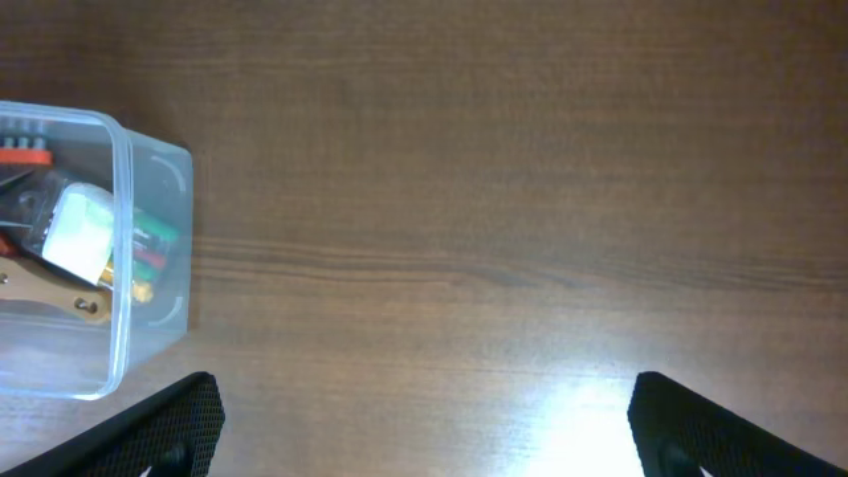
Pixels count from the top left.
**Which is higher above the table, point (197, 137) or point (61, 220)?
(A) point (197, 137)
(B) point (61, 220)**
B

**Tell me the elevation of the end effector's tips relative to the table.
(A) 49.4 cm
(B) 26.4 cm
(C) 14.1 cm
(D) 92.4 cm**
B

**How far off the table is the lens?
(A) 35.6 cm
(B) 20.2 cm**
A

